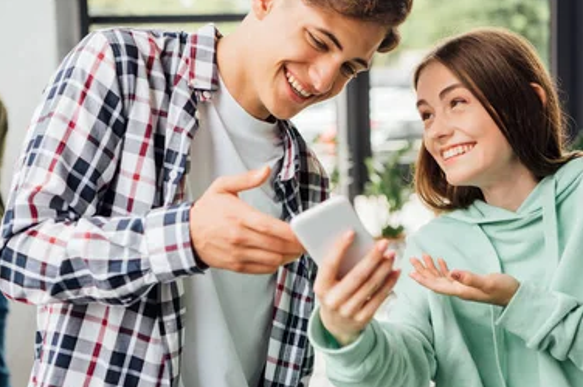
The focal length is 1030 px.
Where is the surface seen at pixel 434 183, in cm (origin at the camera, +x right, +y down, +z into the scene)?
(23, -2, 169)

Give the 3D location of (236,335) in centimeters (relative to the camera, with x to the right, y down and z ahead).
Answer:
(-7, 19, 135)

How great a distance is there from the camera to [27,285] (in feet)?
3.68

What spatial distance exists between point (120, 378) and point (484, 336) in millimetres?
574

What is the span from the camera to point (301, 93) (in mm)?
1304

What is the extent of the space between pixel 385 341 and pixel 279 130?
32 centimetres

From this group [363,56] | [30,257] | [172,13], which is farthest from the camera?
[172,13]

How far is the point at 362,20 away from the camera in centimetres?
128

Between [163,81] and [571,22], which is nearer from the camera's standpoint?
[163,81]

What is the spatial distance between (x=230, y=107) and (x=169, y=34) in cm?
12

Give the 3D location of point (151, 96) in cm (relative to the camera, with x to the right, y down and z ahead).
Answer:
(-17, -12, 126)

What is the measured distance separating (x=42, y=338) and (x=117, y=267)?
0.21 m

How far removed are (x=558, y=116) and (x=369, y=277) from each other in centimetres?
62

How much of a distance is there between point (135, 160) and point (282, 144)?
277 millimetres

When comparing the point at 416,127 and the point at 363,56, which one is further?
the point at 416,127

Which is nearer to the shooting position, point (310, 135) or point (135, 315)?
point (135, 315)

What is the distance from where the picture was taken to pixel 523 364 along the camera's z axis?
1475mm

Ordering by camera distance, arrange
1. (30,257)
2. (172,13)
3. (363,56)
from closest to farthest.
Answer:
(30,257)
(363,56)
(172,13)

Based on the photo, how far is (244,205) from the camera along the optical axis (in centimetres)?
105

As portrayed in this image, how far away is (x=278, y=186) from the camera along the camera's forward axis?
1393 millimetres

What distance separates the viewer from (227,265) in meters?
1.08

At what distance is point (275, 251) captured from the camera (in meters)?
1.07

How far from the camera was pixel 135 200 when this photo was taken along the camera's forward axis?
1207mm
